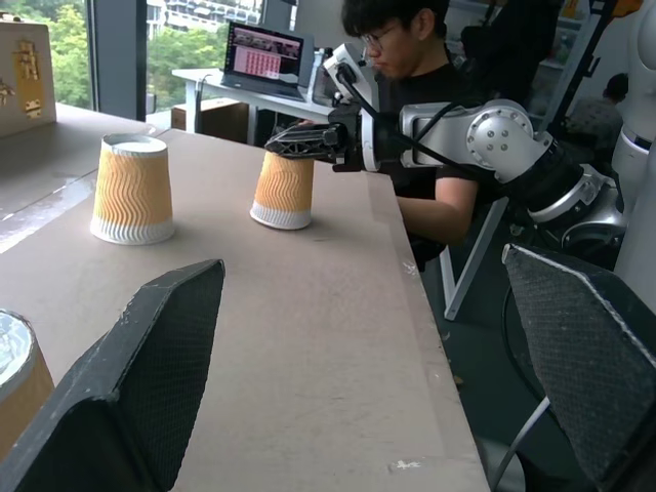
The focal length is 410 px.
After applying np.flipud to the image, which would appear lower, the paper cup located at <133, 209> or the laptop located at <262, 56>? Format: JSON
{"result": "the laptop"}
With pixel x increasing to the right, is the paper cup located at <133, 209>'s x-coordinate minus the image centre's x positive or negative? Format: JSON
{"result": "negative"}
